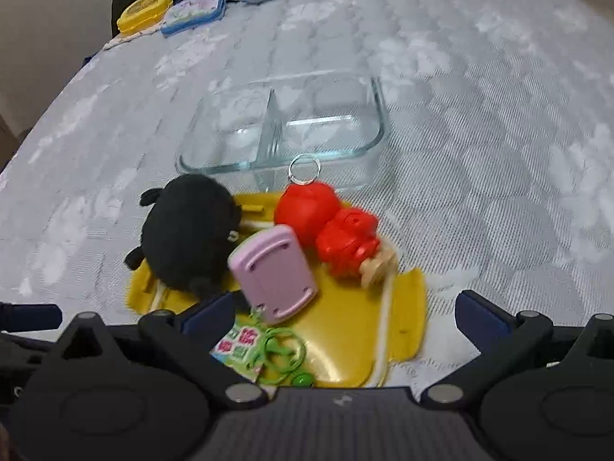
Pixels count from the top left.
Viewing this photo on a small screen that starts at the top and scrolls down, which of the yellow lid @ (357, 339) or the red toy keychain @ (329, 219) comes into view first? the red toy keychain
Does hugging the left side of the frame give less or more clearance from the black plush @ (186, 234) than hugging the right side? less
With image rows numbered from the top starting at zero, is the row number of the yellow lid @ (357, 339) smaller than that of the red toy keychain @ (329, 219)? no
